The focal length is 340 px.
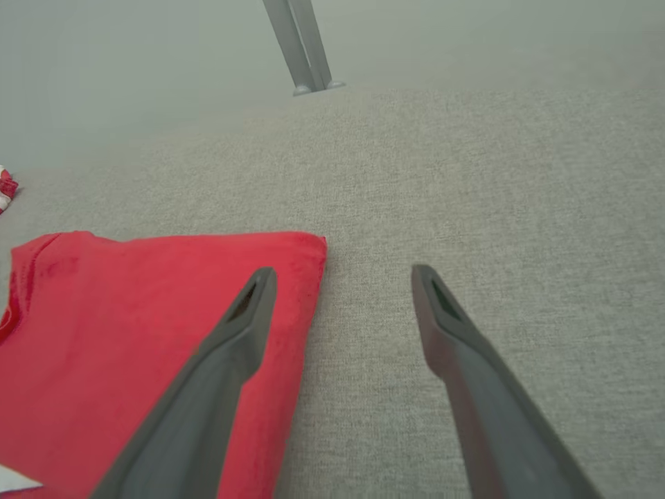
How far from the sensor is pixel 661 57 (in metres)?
0.25

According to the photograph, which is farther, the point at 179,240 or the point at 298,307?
the point at 179,240

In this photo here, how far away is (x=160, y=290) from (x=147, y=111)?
0.70 meters

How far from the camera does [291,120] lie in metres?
0.33

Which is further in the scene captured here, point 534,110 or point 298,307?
point 534,110

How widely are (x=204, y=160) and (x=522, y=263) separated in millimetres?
278

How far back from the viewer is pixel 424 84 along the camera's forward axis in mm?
313

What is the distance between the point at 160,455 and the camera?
0.184 ft

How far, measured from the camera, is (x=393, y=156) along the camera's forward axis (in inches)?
9.81

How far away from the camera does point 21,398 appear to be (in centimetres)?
17.1

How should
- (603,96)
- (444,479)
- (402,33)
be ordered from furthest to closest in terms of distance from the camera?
(402,33) → (603,96) → (444,479)

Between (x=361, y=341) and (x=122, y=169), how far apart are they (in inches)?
13.02

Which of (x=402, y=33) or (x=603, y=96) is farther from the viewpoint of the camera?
(x=402, y=33)

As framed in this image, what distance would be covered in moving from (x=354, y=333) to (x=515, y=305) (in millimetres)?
80

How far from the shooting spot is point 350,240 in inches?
8.36

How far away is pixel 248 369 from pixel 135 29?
2.437 feet

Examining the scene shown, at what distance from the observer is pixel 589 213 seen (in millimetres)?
184

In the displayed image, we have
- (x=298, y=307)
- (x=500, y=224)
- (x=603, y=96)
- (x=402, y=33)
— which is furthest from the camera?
(x=402, y=33)

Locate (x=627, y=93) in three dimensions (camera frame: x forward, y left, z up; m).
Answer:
(0.235, -0.210, 0.111)

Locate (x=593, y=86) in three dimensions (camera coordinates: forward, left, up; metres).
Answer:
(0.249, -0.195, 0.122)

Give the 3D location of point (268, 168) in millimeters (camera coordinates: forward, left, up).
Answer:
(282, 53, 67)

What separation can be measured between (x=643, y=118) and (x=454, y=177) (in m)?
0.13

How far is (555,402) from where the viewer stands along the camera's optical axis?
0.14 metres
